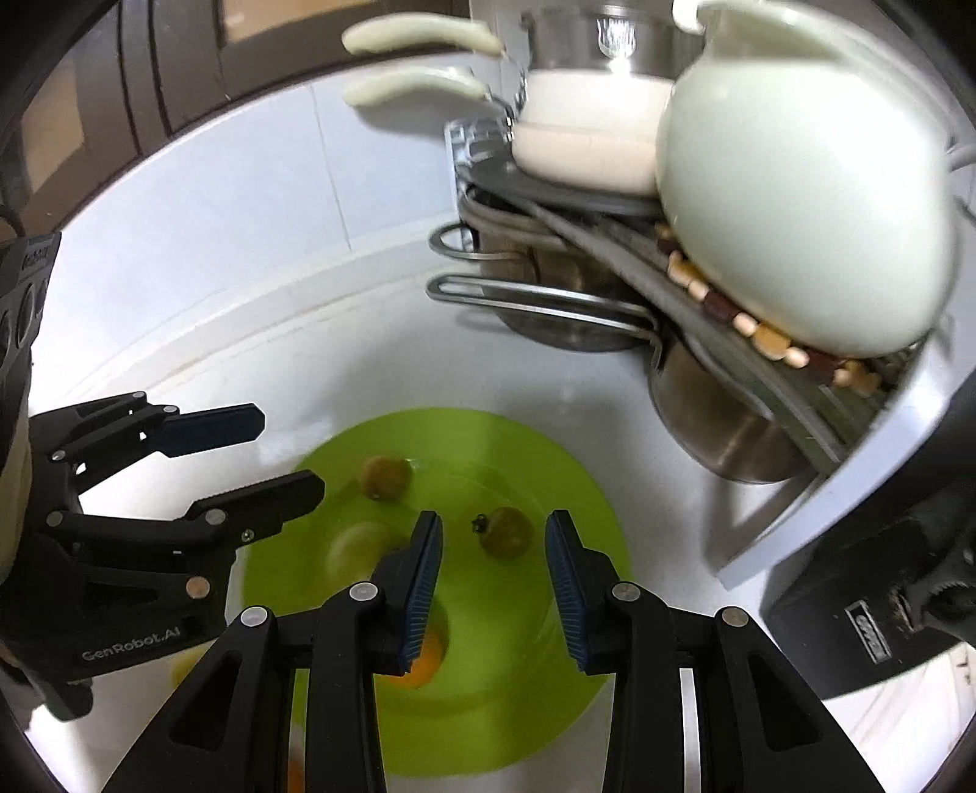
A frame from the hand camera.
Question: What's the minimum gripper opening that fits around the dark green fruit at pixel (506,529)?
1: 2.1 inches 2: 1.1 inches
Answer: 2

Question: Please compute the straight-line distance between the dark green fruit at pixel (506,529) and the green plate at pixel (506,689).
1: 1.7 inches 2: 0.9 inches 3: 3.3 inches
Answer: 3

